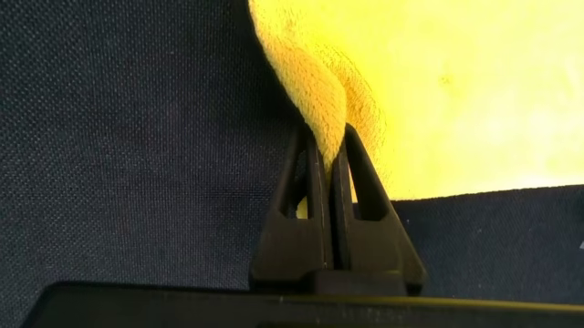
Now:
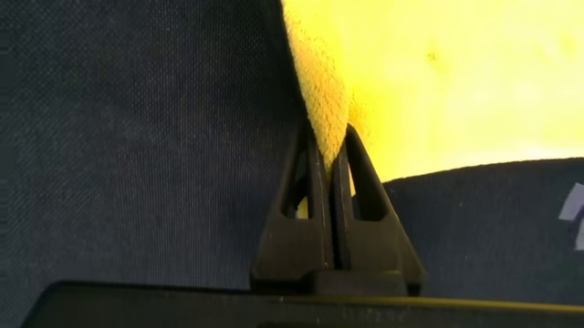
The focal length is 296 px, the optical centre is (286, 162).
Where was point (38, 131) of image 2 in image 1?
[30, 163]
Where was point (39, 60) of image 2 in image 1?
[29, 87]
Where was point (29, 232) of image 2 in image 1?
[22, 267]
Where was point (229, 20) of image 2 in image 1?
[240, 42]
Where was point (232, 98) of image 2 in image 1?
[241, 127]
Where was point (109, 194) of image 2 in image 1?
[107, 228]
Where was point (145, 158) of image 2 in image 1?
[146, 191]
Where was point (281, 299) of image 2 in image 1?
on the gripper
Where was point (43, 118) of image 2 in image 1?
[34, 150]
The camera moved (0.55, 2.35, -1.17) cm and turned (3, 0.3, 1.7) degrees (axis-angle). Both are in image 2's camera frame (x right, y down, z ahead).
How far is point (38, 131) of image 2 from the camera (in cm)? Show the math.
Same point in image 1: (30, 163)
Lens distortion: small
Corrected for the turn = (30, 163) rotated by (-3, -0.3, -1.7) degrees = (27, 186)
Parallax in y = 186 - 131 = 55 px
Pixels from centre = 186 - 162 = 24 px
Depth = (focal length × move down - pixels from centre × move ahead) / parallax = (296 × 2.35 - 24 × (-1.17)) / 55 = (695.6 - (-28.08)) / 55 = 723.68 / 55 = 13.2 cm
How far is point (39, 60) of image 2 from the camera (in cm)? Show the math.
Same point in image 1: (29, 87)
Lens distortion: small
Corrected for the turn = (29, 87) rotated by (-3, -0.3, -1.7) degrees = (27, 111)
Parallax in y = 111 - 60 = 51 px
Pixels from centre = 111 - 162 = -51 px
Depth = (focal length × move down - pixels from centre × move ahead) / parallax = (296 × 2.35 - (-51) × (-1.17)) / 51 = (695.6 - 59.67) / 51 = 635.93 / 51 = 12.5 cm
